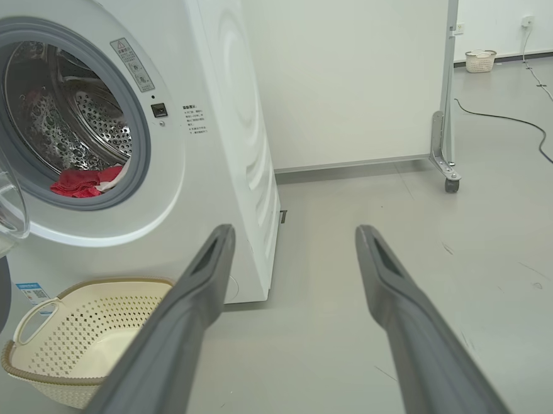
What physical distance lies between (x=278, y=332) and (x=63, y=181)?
526 millimetres

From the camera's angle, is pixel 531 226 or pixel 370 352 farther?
pixel 531 226

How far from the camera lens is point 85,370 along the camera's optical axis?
0.604 meters

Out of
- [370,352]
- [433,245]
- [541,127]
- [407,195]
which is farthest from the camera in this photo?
[541,127]

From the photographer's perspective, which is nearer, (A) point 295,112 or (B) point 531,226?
(B) point 531,226

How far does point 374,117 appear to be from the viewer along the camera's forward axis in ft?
3.435

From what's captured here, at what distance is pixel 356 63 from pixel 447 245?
0.595 meters

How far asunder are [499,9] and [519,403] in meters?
2.814

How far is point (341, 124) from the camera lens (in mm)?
1064

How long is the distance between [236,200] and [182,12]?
0.280 m

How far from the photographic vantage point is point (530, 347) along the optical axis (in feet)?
1.713

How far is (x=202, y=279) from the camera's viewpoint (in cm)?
8.9

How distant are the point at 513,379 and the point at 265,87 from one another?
37.54 inches

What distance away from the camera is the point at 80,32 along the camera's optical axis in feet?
1.488

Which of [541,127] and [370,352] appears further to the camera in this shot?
[541,127]

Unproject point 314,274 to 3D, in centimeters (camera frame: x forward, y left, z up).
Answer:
(77.7, -9.5, -17.1)

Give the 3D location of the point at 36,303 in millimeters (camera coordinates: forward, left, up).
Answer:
(715, 561, -226)

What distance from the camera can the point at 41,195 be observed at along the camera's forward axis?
59.5cm

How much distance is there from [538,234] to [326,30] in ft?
2.623

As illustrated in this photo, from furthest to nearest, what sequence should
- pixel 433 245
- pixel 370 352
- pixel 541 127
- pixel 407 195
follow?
pixel 541 127 > pixel 407 195 > pixel 433 245 > pixel 370 352

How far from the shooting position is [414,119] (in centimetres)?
104.3

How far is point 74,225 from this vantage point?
0.621m

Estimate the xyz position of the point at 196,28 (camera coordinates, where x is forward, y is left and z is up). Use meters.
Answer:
(0.439, 0.107, 0.241)
